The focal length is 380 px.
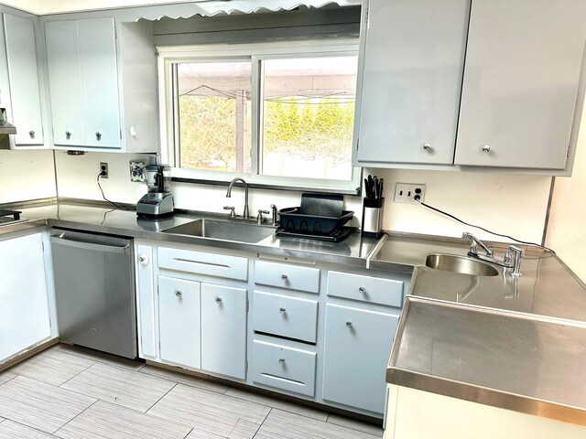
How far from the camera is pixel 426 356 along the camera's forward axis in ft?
3.07

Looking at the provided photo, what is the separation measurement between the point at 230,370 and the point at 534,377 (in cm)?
165

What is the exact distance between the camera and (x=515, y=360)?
93 centimetres

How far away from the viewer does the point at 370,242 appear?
6.80 feet

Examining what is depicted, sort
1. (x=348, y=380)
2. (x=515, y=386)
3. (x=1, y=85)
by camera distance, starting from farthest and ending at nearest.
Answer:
(x=1, y=85) → (x=348, y=380) → (x=515, y=386)

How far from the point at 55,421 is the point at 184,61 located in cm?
227

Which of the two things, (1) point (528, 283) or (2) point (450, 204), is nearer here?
(1) point (528, 283)

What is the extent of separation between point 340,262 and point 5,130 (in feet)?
6.57

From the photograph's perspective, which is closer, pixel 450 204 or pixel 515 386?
pixel 515 386

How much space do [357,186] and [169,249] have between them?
3.76 feet

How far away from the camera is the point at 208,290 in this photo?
2115 millimetres

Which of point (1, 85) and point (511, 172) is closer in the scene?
point (511, 172)

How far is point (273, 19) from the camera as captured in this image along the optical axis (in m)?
2.29

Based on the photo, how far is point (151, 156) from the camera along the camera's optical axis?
2.73 meters

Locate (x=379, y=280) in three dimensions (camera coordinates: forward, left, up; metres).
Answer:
(1.77, -0.40, -0.28)

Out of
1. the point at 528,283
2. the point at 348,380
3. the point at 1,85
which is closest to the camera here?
the point at 528,283

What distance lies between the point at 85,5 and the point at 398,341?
2.77 meters

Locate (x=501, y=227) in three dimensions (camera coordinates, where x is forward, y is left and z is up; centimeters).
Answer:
(204, -111, -4)

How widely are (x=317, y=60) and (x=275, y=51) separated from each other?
27 centimetres

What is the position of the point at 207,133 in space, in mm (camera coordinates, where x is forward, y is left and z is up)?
(2686, 600, 600)

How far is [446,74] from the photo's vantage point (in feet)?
5.62

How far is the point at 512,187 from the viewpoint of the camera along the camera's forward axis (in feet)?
6.56

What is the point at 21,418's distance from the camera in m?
1.94
